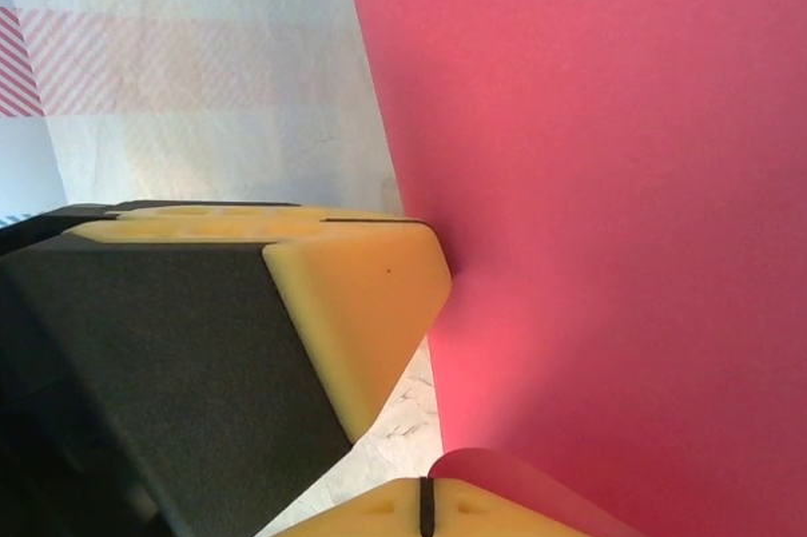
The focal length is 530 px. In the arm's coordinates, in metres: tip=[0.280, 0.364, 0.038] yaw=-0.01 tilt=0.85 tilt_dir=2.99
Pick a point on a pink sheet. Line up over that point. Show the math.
Pink sheet: at (623, 156)
Spot straight below the gripper: (516, 451)
Error right in the picture ≈ 0.016 m
Error up in the picture ≈ 0.059 m
Picture right, in the arm's axes = (cos(yaw), sin(yaw)) = (cos(-0.01), sin(-0.01)) = (1.000, -0.010)
Picture up, in the arm's axes = (-sin(yaw), cos(yaw)) = (0.010, 1.000)
Move = error right × picture right + error up × picture up = 0.016 × (1.000, -0.010) + 0.059 × (0.010, 1.000) = (0.017, 0.059) m
New position = tip + move = (0.280, 0.364) + (0.017, 0.059) = (0.297, 0.423) m
Length of the move = √(0.017² + 0.059²) = 0.061 m
Already lined up (within 0.02 m)? 0.061 ≥ 0.02, so no
